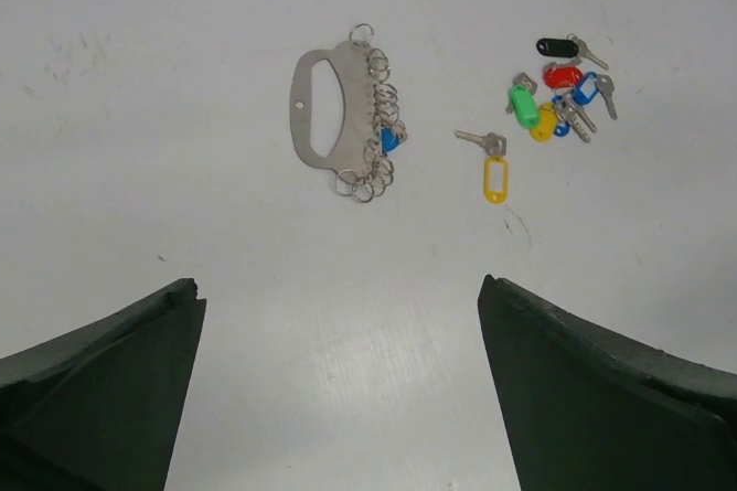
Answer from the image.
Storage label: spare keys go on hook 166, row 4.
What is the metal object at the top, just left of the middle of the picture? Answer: It is a flat metal key holder with a handle opening and a row of small rings.
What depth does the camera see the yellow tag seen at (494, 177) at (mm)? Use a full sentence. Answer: Looking through the camera, the yellow tag seen at (494, 177) is about 461 mm away.
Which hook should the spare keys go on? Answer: The spare keys should go on hook 166.
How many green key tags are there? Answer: Just one
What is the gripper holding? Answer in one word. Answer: Nothing
